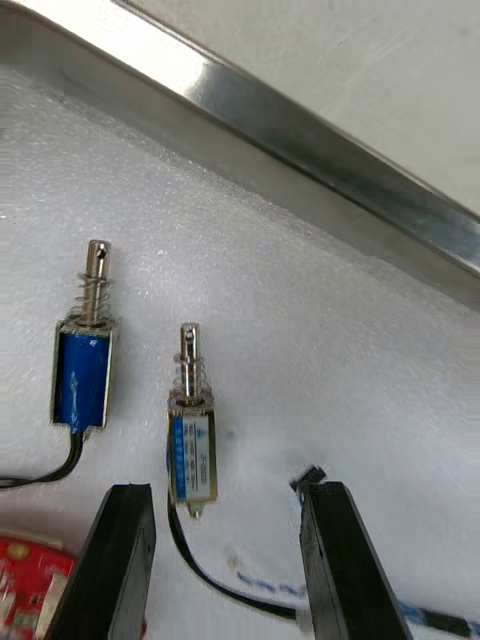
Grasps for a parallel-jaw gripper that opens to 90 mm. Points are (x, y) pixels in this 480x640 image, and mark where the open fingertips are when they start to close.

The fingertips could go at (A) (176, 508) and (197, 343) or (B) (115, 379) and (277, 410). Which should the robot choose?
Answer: A

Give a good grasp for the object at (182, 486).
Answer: [[133, 431], [248, 425]]

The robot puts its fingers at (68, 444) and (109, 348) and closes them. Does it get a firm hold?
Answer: No

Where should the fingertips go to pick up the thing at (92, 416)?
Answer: [[25, 363], [150, 386]]

